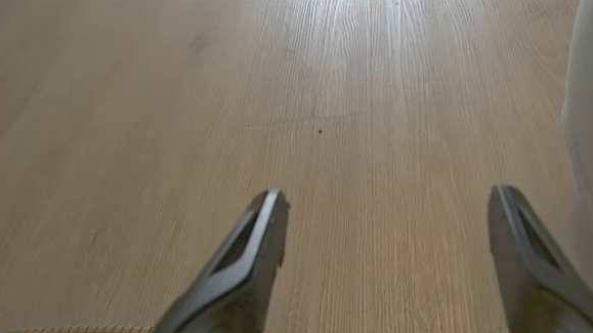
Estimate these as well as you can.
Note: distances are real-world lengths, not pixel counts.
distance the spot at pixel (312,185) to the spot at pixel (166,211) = 17.8 cm
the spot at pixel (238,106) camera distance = 73.5 cm
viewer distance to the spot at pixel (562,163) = 52.1 cm
